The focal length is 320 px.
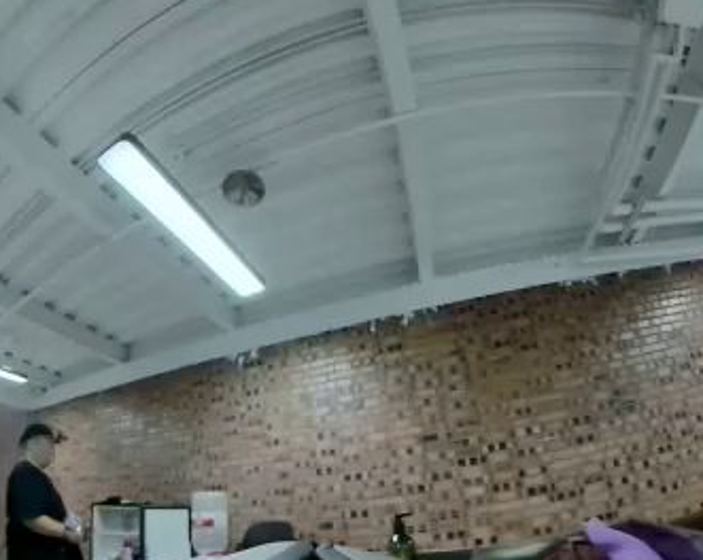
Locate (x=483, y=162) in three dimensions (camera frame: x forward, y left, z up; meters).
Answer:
(3.112, -1.240, 1.144)

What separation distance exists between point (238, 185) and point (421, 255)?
210.7 cm

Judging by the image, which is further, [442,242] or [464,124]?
[442,242]

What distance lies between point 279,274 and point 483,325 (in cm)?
243.1

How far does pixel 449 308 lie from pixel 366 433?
1.62 m

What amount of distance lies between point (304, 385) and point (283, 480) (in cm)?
109.2

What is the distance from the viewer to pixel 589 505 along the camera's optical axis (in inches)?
83.34

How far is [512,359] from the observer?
3042mm

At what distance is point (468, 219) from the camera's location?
3675 mm

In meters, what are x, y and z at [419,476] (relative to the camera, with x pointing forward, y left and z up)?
(2.589, -0.690, -1.755)

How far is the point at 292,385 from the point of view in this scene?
3.46 m

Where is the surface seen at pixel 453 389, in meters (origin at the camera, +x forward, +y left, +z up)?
(3.003, -1.025, -1.021)

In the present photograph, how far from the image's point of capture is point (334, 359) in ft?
11.53

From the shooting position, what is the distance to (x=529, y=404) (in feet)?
9.03

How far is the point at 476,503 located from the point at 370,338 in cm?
199.7

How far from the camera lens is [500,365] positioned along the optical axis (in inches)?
119.51

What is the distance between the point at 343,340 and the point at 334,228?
124.2cm

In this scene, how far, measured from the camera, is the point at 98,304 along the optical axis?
378.8cm

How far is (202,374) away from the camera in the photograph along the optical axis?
390.9 cm

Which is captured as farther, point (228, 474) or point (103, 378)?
point (103, 378)
